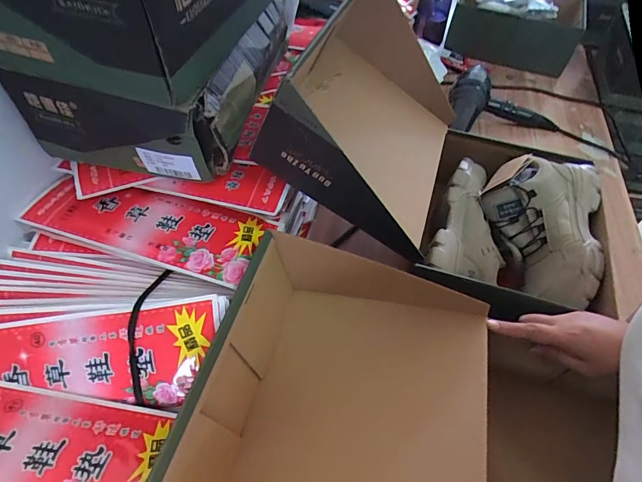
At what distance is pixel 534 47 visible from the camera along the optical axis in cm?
123.2

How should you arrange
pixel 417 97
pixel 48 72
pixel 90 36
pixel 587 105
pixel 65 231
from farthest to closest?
pixel 587 105 → pixel 417 97 → pixel 65 231 → pixel 48 72 → pixel 90 36

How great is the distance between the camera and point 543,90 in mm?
1057

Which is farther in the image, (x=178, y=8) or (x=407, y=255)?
(x=407, y=255)

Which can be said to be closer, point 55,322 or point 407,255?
point 55,322

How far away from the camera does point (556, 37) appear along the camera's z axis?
49.06 inches

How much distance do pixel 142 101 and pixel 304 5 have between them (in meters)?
0.522

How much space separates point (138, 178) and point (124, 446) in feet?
0.960

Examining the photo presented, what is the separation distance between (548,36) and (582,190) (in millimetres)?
910

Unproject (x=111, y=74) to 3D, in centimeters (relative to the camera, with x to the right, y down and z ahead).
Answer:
(-18.3, -14.5, 34.1)

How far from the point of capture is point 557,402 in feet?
1.754

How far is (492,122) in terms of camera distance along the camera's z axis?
0.915 metres

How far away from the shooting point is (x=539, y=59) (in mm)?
1253

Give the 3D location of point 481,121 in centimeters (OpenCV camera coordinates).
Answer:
(37.2, -27.6, 90.7)

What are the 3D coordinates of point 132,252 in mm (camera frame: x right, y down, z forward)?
(-215, 13, 446)

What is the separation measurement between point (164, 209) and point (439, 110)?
19.12 inches

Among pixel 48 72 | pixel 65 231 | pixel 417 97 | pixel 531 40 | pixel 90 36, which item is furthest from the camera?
pixel 531 40

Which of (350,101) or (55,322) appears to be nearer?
(55,322)

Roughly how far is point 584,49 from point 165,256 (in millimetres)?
1211

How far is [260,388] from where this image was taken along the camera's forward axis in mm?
456

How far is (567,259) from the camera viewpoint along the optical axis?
53.7 centimetres

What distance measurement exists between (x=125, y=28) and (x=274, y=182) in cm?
22.1

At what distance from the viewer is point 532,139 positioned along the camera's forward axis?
923 mm
